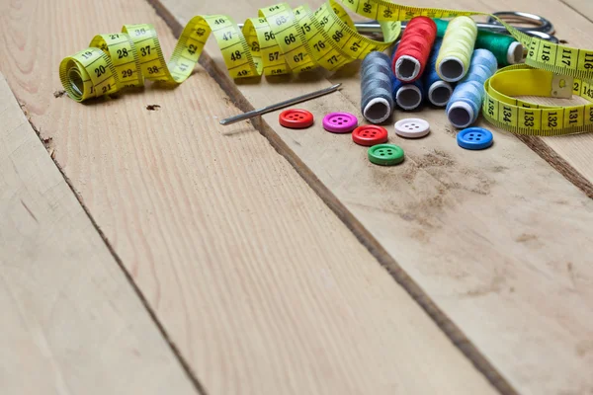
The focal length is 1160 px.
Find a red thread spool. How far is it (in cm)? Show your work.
Location: (414, 48)
Opposite edges: (401, 80), (427, 17)
Span in pixels = sqrt((427 - 401)^2 + (80 - 17)^2) = 68 px
Physical span: about 3.4 cm
Distance = focal length * physical span / span in pixels = 1160 * 3.4 / 68 = 58.0 cm
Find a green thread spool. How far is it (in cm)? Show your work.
Location: (492, 44)
Opposite edges: (435, 23), (522, 55)
Span in pixels = sqrt((522 - 435)^2 + (55 - 23)^2) = 93 px
Physical span: about 5.0 cm
Distance = focal length * physical span / span in pixels = 1160 * 5.0 / 93 = 62.4 cm
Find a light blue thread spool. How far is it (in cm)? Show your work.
Location: (471, 90)
Opposite edges: (456, 126), (488, 50)
Span in pixels = sqrt((488 - 456)^2 + (126 - 50)^2) = 82 px
Physical span: about 4.1 cm
Distance = focal length * physical span / span in pixels = 1160 * 4.1 / 82 = 58.0 cm
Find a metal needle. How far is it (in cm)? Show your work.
Location: (279, 105)
Opposite edges: (220, 123), (341, 84)
Span in pixels = sqrt((341 - 220)^2 + (123 - 84)^2) = 127 px
Physical span: about 6.3 cm
Distance = focal length * physical span / span in pixels = 1160 * 6.3 / 127 = 57.5 cm
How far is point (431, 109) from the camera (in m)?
0.588
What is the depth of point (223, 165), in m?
0.544
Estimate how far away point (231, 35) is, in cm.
62.6
